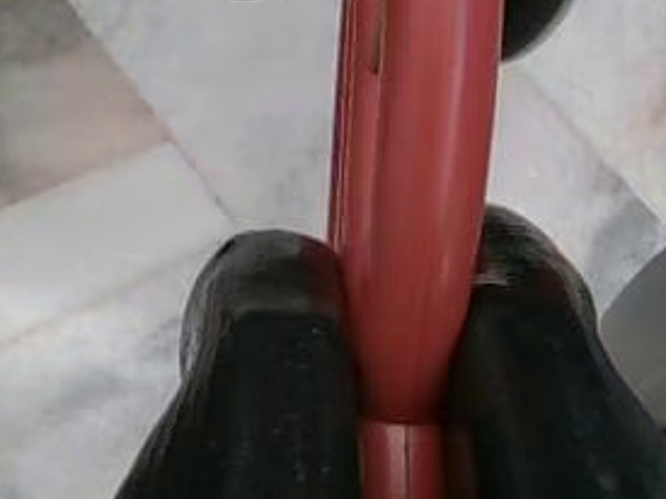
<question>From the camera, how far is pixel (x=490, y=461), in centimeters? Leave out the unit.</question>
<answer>6.3</answer>
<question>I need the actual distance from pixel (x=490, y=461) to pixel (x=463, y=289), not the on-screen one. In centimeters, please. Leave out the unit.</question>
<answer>1.5</answer>
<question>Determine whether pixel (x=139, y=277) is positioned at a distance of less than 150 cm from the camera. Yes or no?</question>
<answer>yes</answer>
